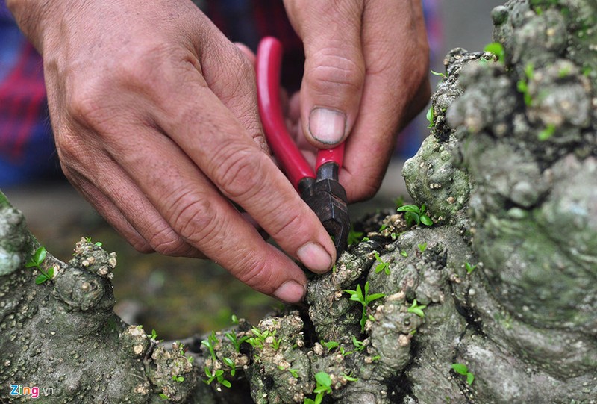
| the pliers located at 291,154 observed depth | 33.4 cm. |
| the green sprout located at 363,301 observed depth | 27.4 cm. |
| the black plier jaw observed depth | 30.3 cm. |
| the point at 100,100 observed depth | 29.1 cm. |
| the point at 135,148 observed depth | 29.0 cm. |
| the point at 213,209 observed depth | 29.0 cm. |
